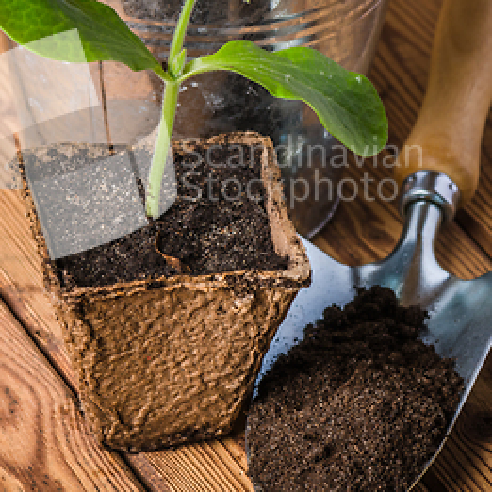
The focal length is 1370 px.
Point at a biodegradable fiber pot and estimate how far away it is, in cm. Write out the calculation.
Location: (176, 332)
Opposite edges: (89, 423), (285, 208)
Span in the image = √((285 − 89)² + (423 − 208)²) = 291 px
Real span ≈ 9.7 cm
Distance = focal length × real span ÷ span in the image = 1370 × 9.7 ÷ 291 = 45.7 cm
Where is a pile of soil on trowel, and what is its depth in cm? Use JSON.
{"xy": [349, 417], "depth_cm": 47.7}
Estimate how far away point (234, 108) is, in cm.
52.0
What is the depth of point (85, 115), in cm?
54.0
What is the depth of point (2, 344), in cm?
53.6
